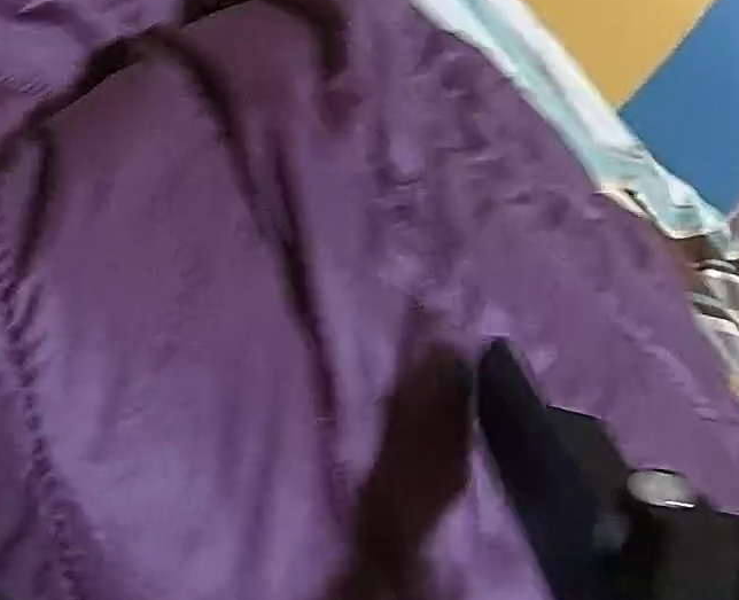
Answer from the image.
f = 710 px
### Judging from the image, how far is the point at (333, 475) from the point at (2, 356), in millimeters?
About 56 millimeters

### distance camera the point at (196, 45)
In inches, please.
About 5 inches

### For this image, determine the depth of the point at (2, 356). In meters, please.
About 0.08 meters

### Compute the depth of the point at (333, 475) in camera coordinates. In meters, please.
About 0.12 meters

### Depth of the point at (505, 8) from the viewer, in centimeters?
About 91 centimeters

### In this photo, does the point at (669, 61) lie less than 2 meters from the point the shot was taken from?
Yes

